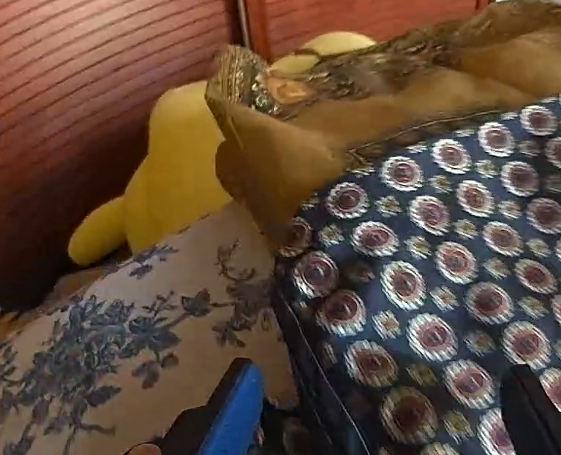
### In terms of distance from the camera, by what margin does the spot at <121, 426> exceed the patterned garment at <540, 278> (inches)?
1.5 in behind.

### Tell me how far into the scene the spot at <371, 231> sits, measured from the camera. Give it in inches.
Roughly 5.9 in from the viewpoint.

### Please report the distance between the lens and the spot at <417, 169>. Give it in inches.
Its depth is about 6.4 in.

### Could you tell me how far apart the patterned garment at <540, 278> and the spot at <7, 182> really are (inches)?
About 28.4 in, straight-line.

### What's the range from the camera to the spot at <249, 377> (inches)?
Its depth is about 4.2 in.

